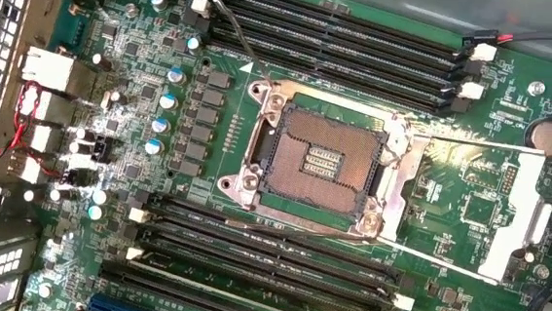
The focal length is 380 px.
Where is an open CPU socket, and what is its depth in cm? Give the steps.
Position in the image: (324, 158)
Opposite edges: (272, 146), (373, 176)
Span in the image = sqrt((373 - 272)^2 + (176 - 146)^2) = 105 px
True span ≈ 5.8 cm
Distance = focal length * true span / span in the image = 380 * 5.8 / 105 = 21.0 cm
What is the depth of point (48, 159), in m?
0.216
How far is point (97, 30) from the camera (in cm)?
22.0
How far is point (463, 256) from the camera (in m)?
0.214
